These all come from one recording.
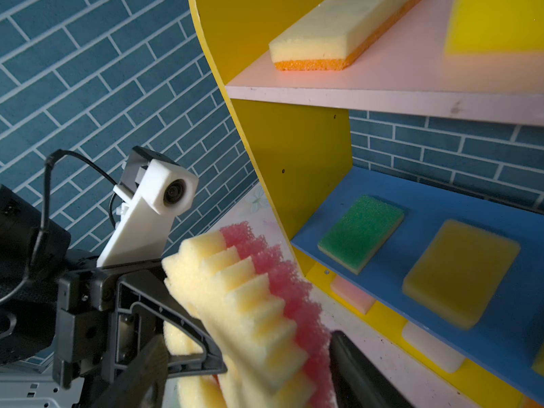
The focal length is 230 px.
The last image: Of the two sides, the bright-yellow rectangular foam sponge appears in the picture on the right.
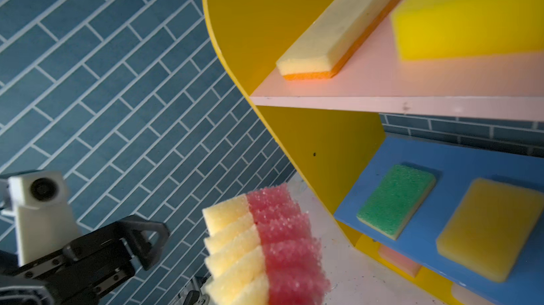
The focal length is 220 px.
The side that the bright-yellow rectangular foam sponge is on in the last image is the right.
